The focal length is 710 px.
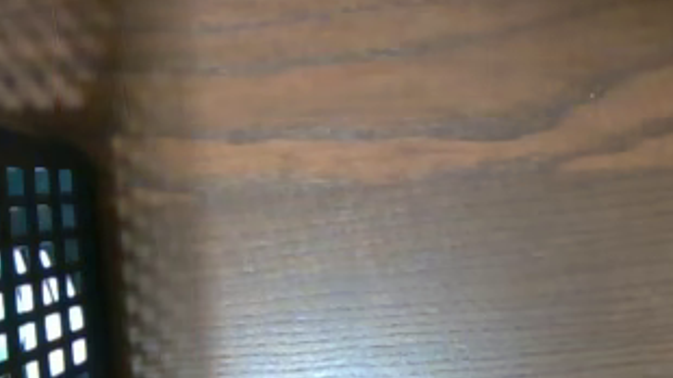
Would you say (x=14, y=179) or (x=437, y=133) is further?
(x=437, y=133)

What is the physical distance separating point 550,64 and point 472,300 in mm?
92

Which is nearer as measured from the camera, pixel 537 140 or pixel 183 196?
pixel 537 140

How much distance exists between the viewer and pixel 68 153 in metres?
0.27

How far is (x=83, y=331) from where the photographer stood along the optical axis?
0.27 meters

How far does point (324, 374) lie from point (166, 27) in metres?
0.14

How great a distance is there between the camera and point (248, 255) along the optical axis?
27.8cm

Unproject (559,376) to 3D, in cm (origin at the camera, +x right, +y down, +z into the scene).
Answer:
(8.3, 7.0, 25.1)

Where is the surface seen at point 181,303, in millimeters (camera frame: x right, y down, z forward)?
(-58, 44, 284)

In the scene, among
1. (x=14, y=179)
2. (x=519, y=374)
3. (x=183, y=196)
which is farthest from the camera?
(x=183, y=196)

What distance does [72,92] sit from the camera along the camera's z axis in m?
0.29

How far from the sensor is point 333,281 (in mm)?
271

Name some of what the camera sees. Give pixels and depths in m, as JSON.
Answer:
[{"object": "basket", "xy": [33, 294], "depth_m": 0.238}]

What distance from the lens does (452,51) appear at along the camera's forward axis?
0.26 meters

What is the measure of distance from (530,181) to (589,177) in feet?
0.07

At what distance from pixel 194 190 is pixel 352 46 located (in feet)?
0.27

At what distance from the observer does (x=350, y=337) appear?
269 millimetres

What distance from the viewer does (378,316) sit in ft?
0.88
